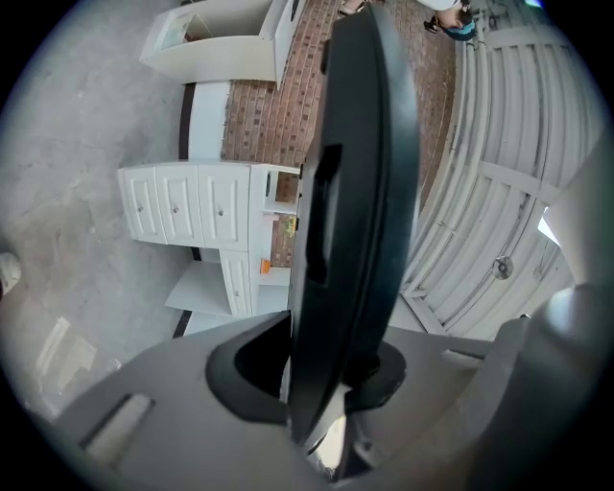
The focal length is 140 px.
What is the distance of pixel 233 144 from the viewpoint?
91.5 centimetres

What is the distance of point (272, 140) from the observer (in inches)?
37.79

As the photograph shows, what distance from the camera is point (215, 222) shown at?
1.865 feet

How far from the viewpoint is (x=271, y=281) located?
1.33m

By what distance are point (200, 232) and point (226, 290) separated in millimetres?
371

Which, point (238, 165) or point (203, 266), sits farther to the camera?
point (203, 266)

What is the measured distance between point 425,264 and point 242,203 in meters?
1.86

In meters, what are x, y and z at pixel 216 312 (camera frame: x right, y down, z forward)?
(-0.685, 0.522, 0.912)

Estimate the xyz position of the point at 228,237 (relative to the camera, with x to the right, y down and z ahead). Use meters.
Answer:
(-0.364, -0.023, 0.614)

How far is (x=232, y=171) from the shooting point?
19.00 inches

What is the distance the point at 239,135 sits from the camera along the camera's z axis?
2.921 feet

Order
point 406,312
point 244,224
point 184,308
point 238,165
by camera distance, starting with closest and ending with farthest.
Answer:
point 238,165, point 244,224, point 184,308, point 406,312

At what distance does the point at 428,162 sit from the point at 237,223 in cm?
192.2

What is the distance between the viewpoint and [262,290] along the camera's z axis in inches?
48.76

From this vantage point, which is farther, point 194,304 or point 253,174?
point 194,304

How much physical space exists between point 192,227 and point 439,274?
8.339 ft

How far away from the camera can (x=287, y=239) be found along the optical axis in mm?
1456
